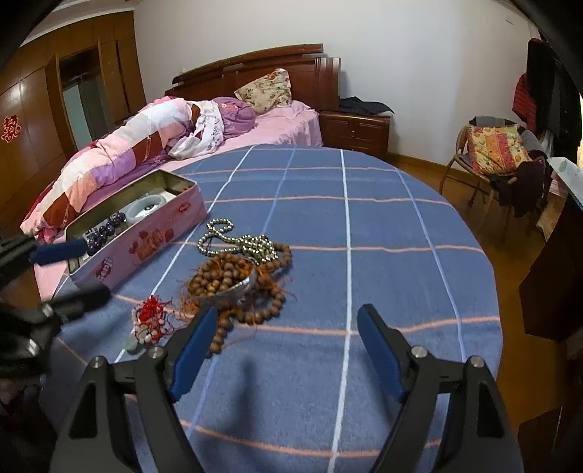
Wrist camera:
How far away does pixel (437, 119) sit from the point where this was shot?
(A) 66 cm
(B) 134 cm
(C) 33 cm
(D) 271 cm
Answer: B
How far does pixel (416, 130) lie from the point of view of this shot?
(A) 272 cm
(B) 151 cm
(C) 83 cm
Answer: B
Please report the distance between the lens and pixel (127, 290).
(A) 11 cm
(B) 20 cm
Answer: B
How far is pixel (204, 285) from me, looking through this camera?
(A) 4 cm
(B) 7 cm
(C) 18 cm
(D) 11 cm
Answer: C
Estimate depth: pixel (224, 75).
(A) 350 cm
(B) 163 cm
Answer: B
Please tell me the depth of pixel (311, 147) as seen from the camera.
(A) 76 cm
(B) 41 cm
(C) 23 cm
(D) 12 cm
Answer: B
What's the depth of pixel (342, 144) in this frame?
(A) 22 cm
(B) 81 cm
(C) 42 cm
(D) 154 cm
Answer: D
Now find how far pixel (437, 119) is from pixel (127, 290).
(A) 220 cm
(B) 356 cm
Answer: A
